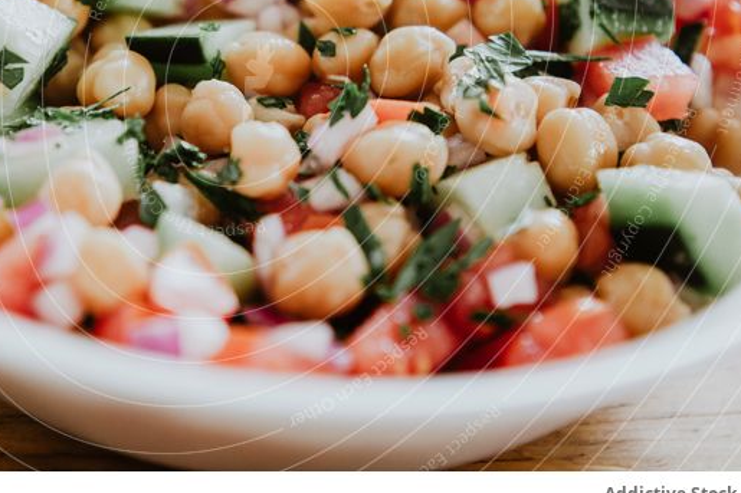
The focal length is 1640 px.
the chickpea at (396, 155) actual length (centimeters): 1.2
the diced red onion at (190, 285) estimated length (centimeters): 1.0
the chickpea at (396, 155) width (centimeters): 0.9
